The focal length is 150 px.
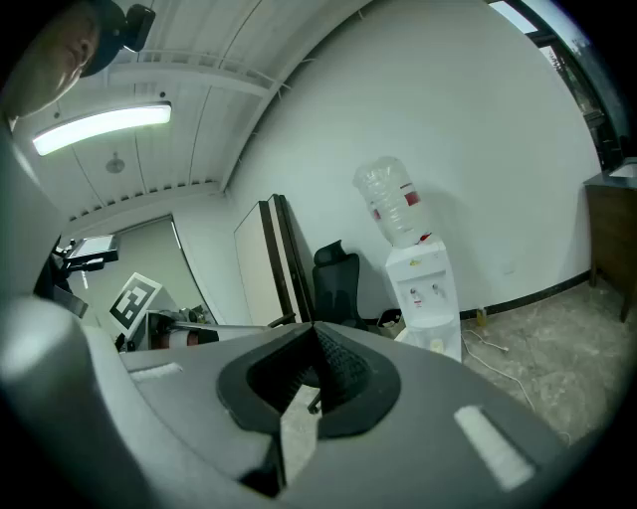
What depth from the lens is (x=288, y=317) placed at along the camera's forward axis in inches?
43.09

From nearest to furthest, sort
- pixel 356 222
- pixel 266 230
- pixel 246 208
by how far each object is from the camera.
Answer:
1. pixel 356 222
2. pixel 266 230
3. pixel 246 208

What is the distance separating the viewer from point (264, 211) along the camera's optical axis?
1.462m

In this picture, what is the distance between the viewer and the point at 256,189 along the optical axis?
6.089 feet

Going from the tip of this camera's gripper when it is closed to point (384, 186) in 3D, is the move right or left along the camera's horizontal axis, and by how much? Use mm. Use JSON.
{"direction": "right", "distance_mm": 319}

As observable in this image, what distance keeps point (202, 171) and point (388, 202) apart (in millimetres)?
2605

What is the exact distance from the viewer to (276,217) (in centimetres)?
144.4

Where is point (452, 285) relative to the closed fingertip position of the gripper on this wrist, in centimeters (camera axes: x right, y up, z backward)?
(61.3, -10.2, -42.0)

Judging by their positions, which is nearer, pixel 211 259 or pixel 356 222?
pixel 356 222

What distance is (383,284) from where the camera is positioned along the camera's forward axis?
3.946 feet

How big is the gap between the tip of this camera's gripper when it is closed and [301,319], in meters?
1.335

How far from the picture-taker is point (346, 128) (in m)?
0.954

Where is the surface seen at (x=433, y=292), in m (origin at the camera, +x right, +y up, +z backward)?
(0.556, -0.198, -0.595)

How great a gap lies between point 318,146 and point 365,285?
51.79 inches

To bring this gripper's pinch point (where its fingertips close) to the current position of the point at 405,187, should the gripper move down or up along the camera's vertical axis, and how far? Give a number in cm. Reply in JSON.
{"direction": "up", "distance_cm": 34.1}

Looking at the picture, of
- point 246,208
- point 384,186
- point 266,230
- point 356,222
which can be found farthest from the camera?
point 246,208

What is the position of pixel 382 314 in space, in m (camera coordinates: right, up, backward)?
(0.587, -0.566, -1.212)

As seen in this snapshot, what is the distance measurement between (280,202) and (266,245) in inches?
19.21

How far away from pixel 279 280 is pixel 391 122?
1.555m

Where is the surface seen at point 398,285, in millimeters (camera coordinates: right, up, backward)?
(406, -172, -679)

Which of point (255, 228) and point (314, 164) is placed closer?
point (314, 164)

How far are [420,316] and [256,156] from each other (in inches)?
90.35

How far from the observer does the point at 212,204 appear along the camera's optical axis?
2.220m

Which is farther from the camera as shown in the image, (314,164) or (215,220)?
(215,220)

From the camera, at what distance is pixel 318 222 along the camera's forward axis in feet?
4.621

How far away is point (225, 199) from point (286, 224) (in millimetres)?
1733

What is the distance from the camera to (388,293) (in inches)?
46.97
